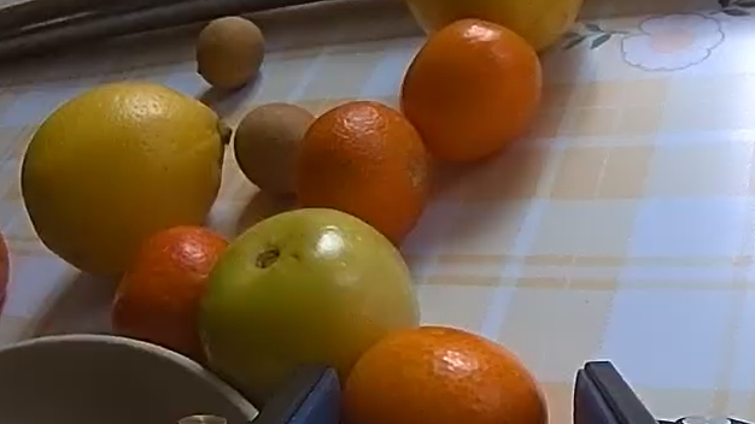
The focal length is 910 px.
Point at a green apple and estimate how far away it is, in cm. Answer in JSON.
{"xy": [305, 288], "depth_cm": 17.7}
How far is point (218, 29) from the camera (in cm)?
32.4
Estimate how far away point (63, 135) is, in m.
0.241
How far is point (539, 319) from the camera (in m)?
0.201
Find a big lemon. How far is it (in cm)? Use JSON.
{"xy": [124, 163], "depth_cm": 23.8}
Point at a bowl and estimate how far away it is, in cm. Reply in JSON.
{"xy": [77, 392], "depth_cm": 20.2}
